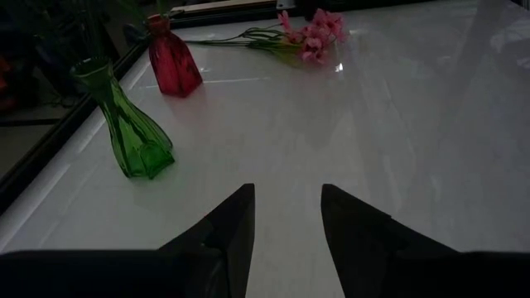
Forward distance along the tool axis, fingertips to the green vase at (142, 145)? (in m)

0.177 m.

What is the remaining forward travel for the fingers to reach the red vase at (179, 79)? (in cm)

31.4 cm.

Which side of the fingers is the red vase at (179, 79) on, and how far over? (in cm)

Left 14.2 cm.

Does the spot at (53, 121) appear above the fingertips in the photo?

Yes.

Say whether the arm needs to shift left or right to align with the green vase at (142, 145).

Left.

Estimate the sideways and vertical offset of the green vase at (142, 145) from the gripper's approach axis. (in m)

Left 0.145 m; down 0.037 m.

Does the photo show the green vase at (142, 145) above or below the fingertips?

Above.

